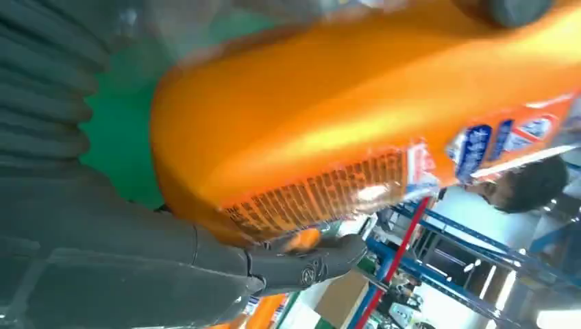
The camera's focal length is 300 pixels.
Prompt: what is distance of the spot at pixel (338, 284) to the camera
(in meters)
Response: Close to 1.246 m.

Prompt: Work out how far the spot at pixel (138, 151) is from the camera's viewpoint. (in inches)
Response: It's roughly 10.3 in from the lens.

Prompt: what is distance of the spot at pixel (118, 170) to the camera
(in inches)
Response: Close to 10.0 in.

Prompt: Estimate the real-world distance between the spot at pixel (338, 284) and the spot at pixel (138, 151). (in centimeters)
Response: Straight line: 116.0 cm.

